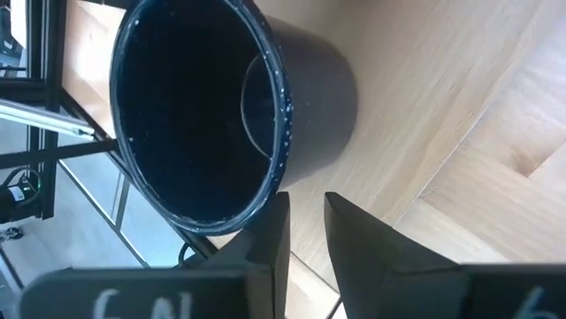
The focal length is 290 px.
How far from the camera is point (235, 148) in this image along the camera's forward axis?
18.9 centimetres

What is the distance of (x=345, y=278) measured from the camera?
0.085 m

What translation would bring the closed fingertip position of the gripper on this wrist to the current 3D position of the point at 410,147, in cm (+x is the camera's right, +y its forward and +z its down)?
(6.1, 5.0, -2.5)

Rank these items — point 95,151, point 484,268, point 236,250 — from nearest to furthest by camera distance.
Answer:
point 484,268
point 236,250
point 95,151

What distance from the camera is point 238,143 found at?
0.192 metres

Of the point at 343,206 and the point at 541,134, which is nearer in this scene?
the point at 343,206

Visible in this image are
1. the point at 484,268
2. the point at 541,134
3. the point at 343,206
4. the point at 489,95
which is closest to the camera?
the point at 484,268

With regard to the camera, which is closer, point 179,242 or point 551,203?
point 551,203

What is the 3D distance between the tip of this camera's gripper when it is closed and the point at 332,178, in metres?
0.083

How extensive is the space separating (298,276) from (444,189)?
144 mm

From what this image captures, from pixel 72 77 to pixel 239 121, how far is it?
39.1 centimetres

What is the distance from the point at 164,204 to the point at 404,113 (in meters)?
0.133

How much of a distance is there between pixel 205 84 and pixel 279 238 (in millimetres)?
132

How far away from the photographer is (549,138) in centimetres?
15.8

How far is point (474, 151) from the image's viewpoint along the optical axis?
178mm

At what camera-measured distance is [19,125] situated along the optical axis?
50.2 centimetres

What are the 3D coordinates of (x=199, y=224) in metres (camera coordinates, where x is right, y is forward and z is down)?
(-0.038, 0.131, 0.029)

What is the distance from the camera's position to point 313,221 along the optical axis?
0.203 m

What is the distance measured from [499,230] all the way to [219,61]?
0.663ft

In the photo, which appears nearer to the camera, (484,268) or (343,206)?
(484,268)

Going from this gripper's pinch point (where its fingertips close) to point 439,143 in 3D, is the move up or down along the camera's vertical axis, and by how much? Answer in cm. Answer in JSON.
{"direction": "up", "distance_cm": 2.7}

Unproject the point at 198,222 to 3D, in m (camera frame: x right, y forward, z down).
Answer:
(-0.038, 0.131, 0.029)

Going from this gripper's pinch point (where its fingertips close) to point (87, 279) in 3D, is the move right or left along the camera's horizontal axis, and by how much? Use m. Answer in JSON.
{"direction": "left", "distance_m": 0.034}

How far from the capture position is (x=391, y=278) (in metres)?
0.058

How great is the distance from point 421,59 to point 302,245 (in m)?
0.144

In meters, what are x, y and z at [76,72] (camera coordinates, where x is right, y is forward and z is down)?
(-0.310, 0.430, -0.131)

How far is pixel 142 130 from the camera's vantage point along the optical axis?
0.149m
